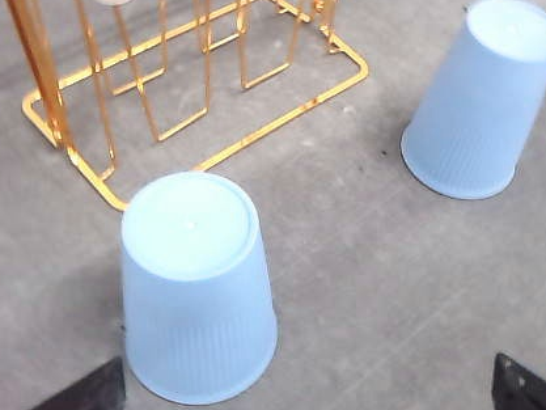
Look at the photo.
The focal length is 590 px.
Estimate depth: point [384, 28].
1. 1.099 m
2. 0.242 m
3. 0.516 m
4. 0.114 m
3
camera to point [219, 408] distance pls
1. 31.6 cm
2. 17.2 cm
1
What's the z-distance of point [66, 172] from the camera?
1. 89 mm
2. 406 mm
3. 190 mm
2
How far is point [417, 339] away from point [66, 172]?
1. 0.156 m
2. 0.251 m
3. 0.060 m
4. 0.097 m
2
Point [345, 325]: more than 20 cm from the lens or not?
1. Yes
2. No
1
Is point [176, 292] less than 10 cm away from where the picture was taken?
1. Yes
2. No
2
